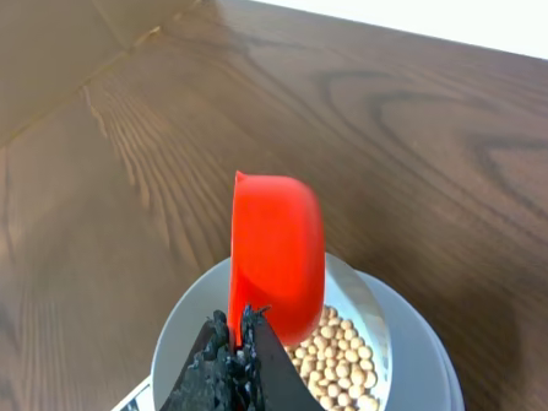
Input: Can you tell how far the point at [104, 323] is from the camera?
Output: around 34.8 centimeters
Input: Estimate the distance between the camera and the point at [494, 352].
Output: around 23.3 centimeters
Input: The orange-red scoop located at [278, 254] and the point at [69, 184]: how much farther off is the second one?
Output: around 43.0 centimeters
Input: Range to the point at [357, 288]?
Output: around 19.6 centimeters
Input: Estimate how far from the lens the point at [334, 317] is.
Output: around 22.7 centimeters
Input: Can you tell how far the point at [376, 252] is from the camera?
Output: around 29.8 centimeters
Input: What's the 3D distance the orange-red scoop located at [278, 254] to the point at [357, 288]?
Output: around 9.5 centimeters
